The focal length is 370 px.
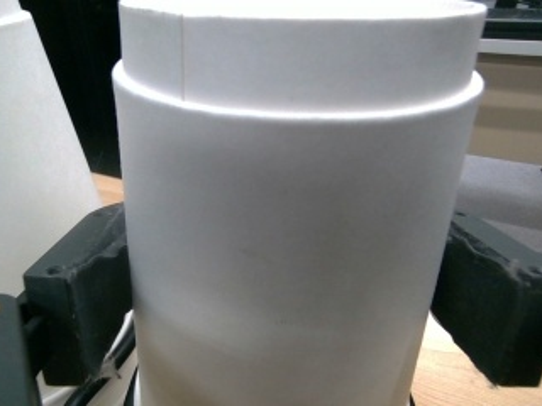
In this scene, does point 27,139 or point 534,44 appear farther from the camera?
point 534,44

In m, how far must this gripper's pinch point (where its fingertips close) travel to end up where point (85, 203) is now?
0.07

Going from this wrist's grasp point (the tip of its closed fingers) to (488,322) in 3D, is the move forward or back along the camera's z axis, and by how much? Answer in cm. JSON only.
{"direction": "back", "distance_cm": 3.9}

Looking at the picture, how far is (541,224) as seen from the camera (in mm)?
1623

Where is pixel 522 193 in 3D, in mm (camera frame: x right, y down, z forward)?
(1189, -44, 1825)

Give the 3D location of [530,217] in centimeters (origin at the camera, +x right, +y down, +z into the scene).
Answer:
(111.9, 6.2, 166.3)

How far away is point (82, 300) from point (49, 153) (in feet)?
0.21

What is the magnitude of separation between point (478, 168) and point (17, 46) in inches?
89.88

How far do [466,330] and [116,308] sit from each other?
0.07 meters

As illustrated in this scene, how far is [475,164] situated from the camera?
208.4 centimetres

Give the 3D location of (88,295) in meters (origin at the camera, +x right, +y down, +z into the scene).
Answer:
(-0.034, 0.017, 0.066)

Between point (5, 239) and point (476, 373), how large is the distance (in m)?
0.31

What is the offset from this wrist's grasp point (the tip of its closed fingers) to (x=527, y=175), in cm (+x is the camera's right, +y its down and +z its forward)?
(131.8, -15.1, 187.1)

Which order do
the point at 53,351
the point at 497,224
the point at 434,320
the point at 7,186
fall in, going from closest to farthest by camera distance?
the point at 53,351
the point at 7,186
the point at 434,320
the point at 497,224

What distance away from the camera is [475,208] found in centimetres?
171.2

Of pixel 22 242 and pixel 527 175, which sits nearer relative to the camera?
pixel 22 242

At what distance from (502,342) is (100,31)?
1.50 metres

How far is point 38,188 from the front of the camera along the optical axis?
103 millimetres

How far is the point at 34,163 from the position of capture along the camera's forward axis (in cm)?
10.2

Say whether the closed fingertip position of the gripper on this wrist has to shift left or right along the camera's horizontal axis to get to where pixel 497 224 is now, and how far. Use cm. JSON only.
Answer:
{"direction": "right", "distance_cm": 95.3}

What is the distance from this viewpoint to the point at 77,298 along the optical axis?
6.3 centimetres

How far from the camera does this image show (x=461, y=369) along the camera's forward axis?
0.28 metres

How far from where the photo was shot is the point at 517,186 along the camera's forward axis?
1.89m

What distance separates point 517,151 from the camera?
52.06 inches

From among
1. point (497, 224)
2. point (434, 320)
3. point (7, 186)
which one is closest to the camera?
point (7, 186)

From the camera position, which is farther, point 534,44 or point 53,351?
point 534,44

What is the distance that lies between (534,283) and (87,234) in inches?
3.33
